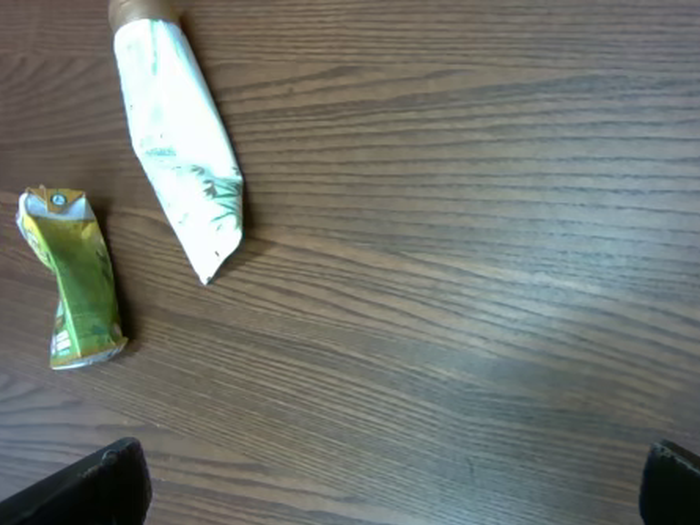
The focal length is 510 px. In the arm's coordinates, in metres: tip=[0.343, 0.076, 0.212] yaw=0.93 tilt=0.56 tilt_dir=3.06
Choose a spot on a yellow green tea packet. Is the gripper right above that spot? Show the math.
Yellow green tea packet: at (55, 219)
Spot straight below the gripper: (510, 352)
Gap right in the image ≈ -0.328 m
Gap up in the image ≈ 0.090 m
Image right, in the arm's axes = (cos(yaw), sin(yaw)) = (cos(0.93), sin(0.93)) = (0.598, 0.802)
Image up, in the arm's axes = (-sin(yaw), cos(yaw)) = (-0.802, 0.598)
Move = gap right × image right + gap up × image up = -0.328 × (0.598, 0.802) + 0.090 × (-0.802, 0.598) = (-0.268, -0.209) m
Target = tip + move = (0.343, 0.076) + (-0.268, -0.209) = (0.075, -0.133) m
Length of the move = √((-0.268)² + (-0.209)²) = 0.340 m
Lined up (within 0.02 m)? 0.340 ≥ 0.02, so no
